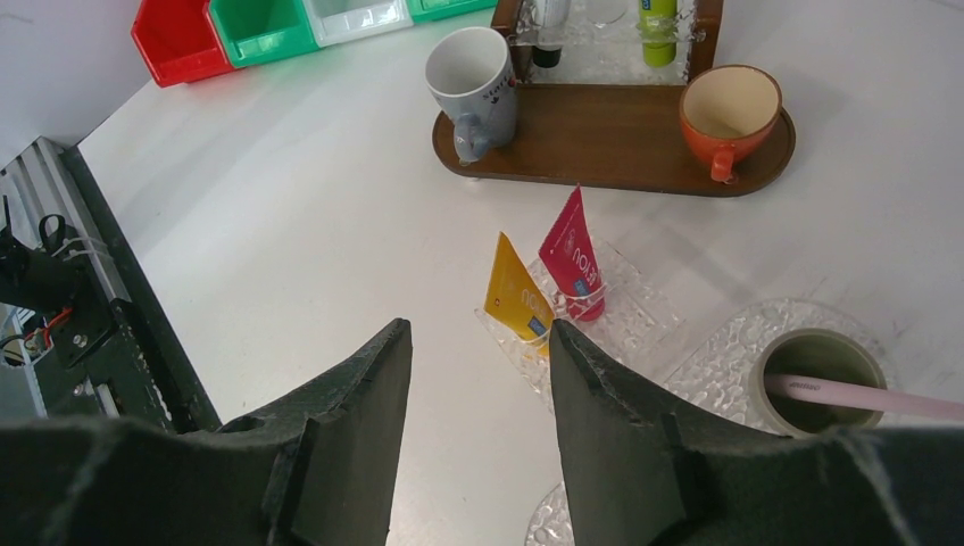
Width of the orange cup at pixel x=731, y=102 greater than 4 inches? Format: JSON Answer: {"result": false}
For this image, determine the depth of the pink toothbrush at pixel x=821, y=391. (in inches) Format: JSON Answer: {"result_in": 11.4}
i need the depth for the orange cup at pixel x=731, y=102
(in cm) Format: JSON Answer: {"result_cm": 34.7}
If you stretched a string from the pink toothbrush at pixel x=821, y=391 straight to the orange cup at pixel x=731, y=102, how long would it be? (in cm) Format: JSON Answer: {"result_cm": 20.2}
